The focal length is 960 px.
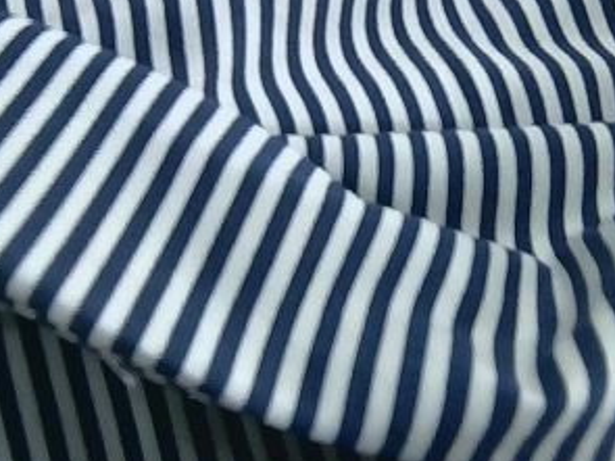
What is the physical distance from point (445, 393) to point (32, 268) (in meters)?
0.068

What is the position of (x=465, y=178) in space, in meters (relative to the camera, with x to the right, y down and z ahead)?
(0.030, -0.010, 0.187)

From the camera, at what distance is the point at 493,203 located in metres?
0.189

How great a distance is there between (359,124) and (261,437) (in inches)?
2.44

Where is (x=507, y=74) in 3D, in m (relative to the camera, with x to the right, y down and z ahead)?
(0.040, -0.032, 0.200)

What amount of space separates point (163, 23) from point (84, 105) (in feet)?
0.110

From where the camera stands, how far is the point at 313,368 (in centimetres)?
15.8

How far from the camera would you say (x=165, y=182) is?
0.520ft

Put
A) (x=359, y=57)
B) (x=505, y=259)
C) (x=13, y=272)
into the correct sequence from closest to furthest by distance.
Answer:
(x=13, y=272)
(x=505, y=259)
(x=359, y=57)

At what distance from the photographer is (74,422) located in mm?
173

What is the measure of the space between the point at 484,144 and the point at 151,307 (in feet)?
0.244

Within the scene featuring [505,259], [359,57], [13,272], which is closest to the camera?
[13,272]

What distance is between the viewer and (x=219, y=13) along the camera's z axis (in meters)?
0.188

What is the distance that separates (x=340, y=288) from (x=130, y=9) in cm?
6.9

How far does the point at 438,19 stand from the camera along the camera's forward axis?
20.2 centimetres

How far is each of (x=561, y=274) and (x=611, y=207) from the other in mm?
29

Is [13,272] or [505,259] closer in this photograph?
[13,272]

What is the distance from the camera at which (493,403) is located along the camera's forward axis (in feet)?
0.532

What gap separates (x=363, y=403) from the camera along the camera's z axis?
15.8cm

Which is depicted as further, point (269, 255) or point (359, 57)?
point (359, 57)

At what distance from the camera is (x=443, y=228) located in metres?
0.172

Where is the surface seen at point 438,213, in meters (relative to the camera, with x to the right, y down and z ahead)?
(0.024, -0.003, 0.187)
